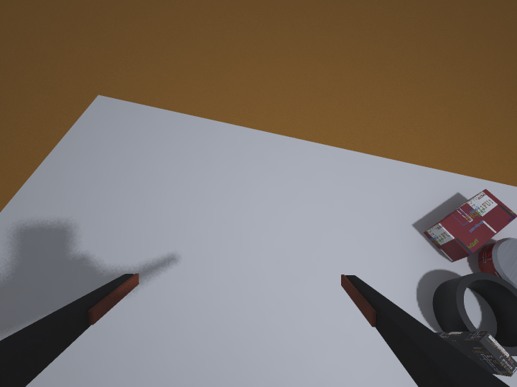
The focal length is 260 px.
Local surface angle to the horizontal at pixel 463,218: 0 degrees
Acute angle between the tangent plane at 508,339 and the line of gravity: 0 degrees
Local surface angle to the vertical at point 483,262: 0 degrees
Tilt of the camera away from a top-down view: 29 degrees
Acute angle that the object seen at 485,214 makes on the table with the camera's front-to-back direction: 55 degrees
